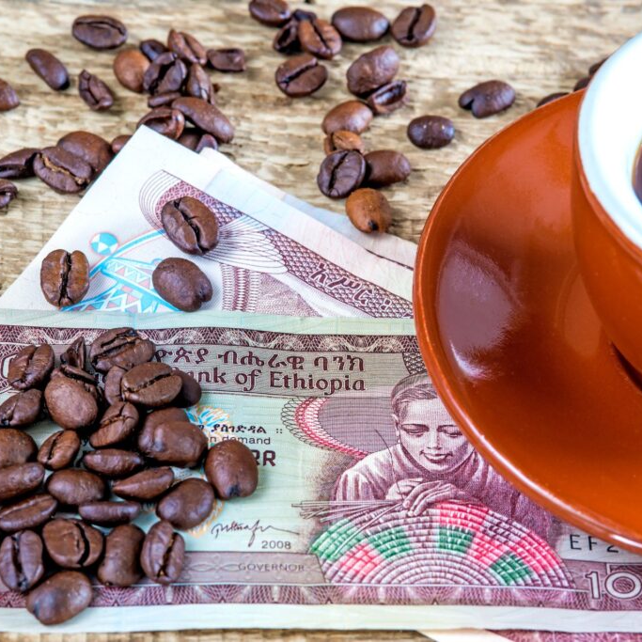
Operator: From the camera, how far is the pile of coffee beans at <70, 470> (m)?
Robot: Around 0.255 m.
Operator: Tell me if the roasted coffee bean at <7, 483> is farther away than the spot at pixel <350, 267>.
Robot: No.
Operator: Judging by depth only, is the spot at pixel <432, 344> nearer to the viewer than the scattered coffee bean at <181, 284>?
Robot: Yes.
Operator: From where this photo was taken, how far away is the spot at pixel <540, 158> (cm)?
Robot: Around 26.2 cm.
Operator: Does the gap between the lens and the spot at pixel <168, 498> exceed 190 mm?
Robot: Yes.
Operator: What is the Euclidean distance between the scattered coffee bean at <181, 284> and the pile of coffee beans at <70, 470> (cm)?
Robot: Around 4.4 cm.
